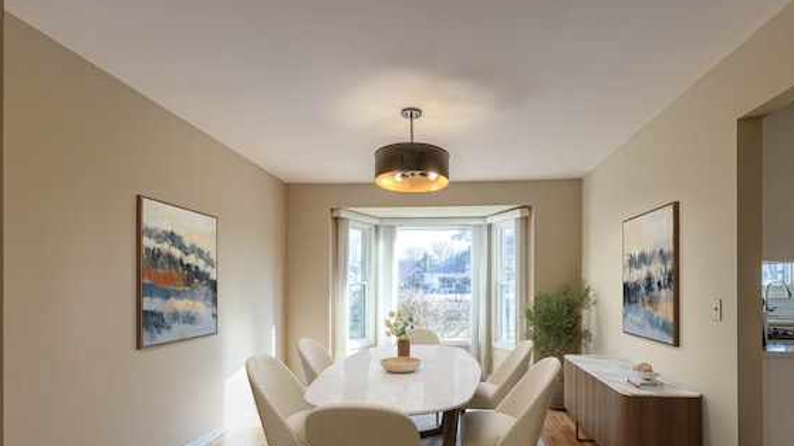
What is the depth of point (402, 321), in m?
3.179
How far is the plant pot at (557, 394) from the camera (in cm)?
469.5
